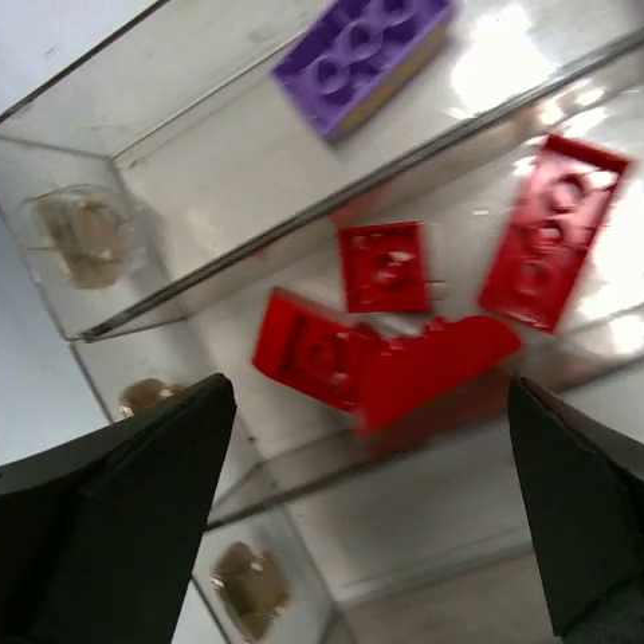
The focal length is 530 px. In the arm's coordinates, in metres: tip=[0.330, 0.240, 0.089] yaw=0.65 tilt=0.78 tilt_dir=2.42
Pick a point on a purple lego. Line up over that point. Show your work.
Purple lego: pixel (362, 50)
Going straight down, the gripper lands at: (393, 364)
Error right in the image ≈ -0.014 m
Error up in the image ≈ 0.109 m
Image right, in the arm's axes = (cos(yaw), sin(yaw)) = (cos(0.65), sin(0.65)) = (0.796, 0.605)
Image up, in the arm's axes = (-sin(yaw), cos(yaw)) = (-0.605, 0.796)
Move = error right × image right + error up × image up = -0.014 × (0.796, 0.605) + 0.109 × (-0.605, 0.796) = (-0.077, 0.078) m
Goal = tip + move = (0.330, 0.240) + (-0.077, 0.078) = (0.253, 0.318) m
Distance to move = √((-0.077)² + 0.078²) = 0.110 m
Lined up already (within 0.02 m)? 0.110 ≥ 0.02, so no
